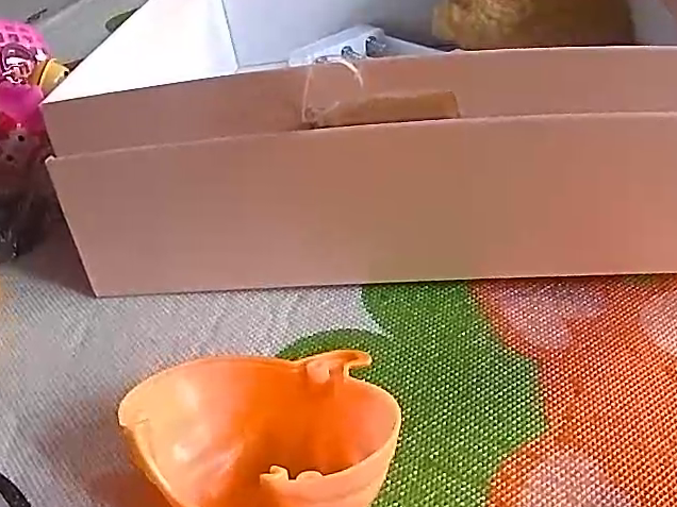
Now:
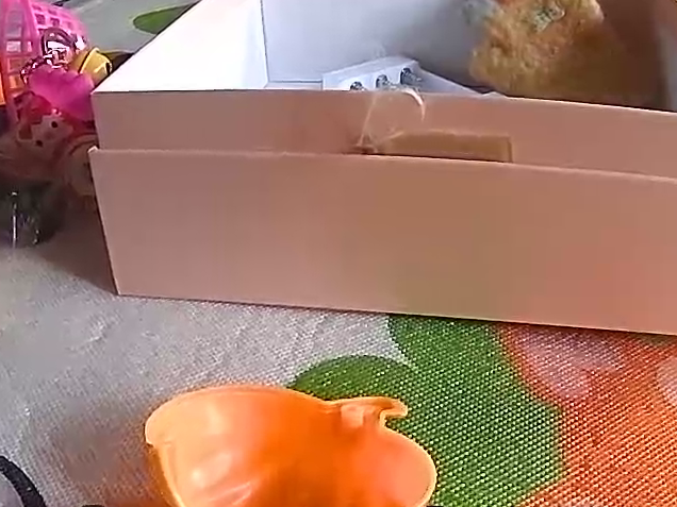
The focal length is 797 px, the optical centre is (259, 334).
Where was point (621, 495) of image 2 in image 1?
[606, 444]
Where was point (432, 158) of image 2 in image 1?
[379, 124]
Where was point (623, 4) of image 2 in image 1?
out of view
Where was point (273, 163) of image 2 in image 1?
[223, 149]
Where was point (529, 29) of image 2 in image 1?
out of view
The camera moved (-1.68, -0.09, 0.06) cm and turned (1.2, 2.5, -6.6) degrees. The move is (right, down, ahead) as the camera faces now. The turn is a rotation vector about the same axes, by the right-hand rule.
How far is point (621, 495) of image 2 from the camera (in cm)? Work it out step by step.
Same point in image 1: (606, 444)
Lens distortion: too large to triangulate
Depth ≈ 17.2 cm
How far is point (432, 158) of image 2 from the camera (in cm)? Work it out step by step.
Same point in image 1: (379, 124)
Lens distortion: too large to triangulate
Depth ≈ 19.7 cm
